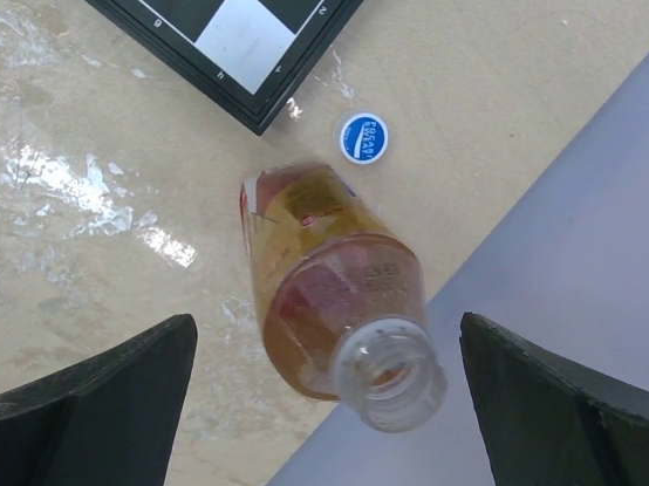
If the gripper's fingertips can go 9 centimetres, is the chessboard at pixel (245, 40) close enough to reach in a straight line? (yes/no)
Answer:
No
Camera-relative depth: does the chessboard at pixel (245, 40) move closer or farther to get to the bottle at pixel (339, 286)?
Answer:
closer
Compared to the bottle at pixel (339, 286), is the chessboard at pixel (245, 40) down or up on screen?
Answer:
up
